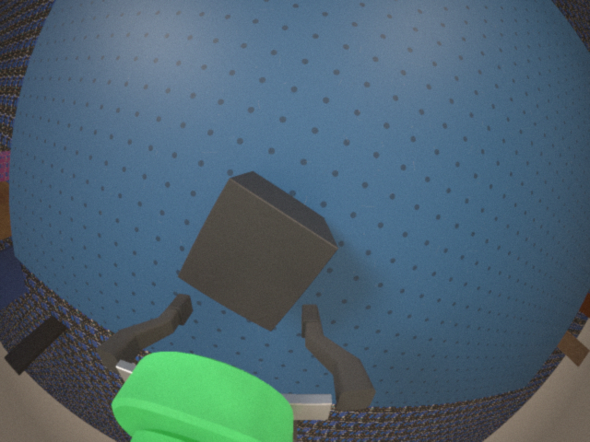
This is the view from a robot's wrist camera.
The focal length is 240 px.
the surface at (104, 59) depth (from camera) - 20 centimeters
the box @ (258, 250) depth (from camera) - 17 centimeters
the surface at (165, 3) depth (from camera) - 18 centimeters
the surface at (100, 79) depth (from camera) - 21 centimeters
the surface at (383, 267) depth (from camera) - 27 centimeters
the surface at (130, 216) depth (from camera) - 26 centimeters
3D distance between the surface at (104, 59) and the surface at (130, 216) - 23 centimeters
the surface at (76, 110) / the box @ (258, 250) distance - 34 centimeters
